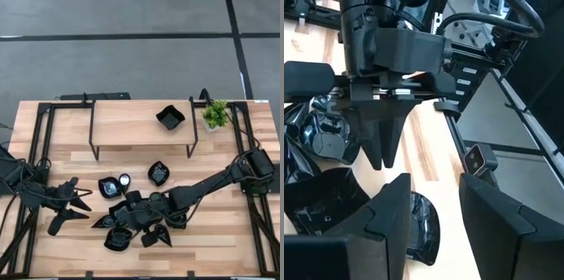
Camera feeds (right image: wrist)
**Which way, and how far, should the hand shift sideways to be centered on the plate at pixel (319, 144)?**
0.144 metres left

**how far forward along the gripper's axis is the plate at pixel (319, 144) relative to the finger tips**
Roughly 0.234 metres

